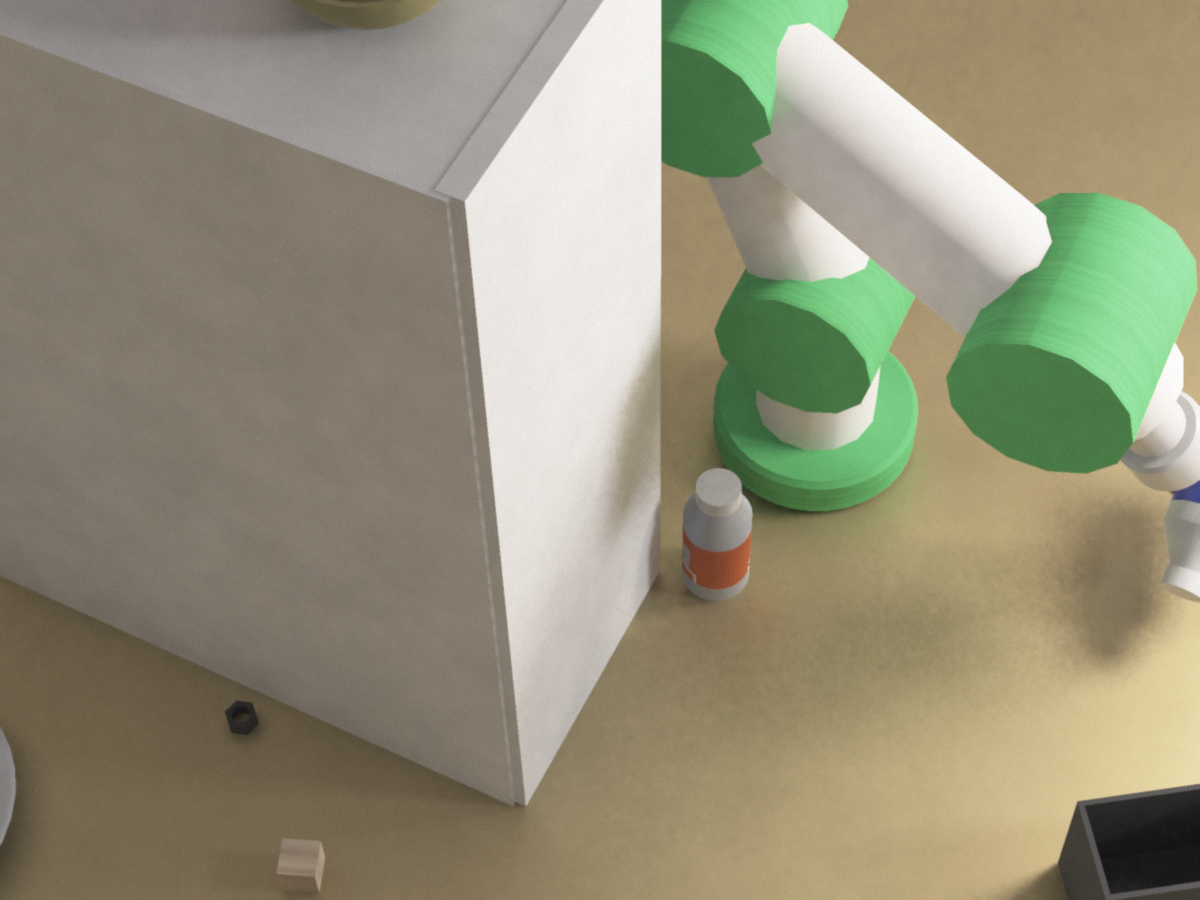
The 3D distance between the bottle at (716, 536) and the spot at (608, 637) comes to 0.10 m.
The range from the camera to the block at (300, 865) is 1.51 m.
The nut at (238, 710) sits 1.60 m from the camera.
The z-distance from the camera to the spot at (906, 298) is 1.58 m.
